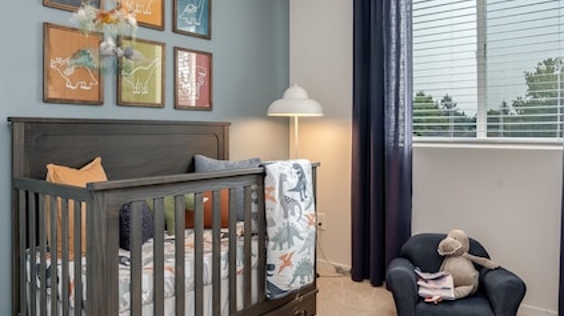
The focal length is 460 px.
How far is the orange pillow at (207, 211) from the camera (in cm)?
252.5
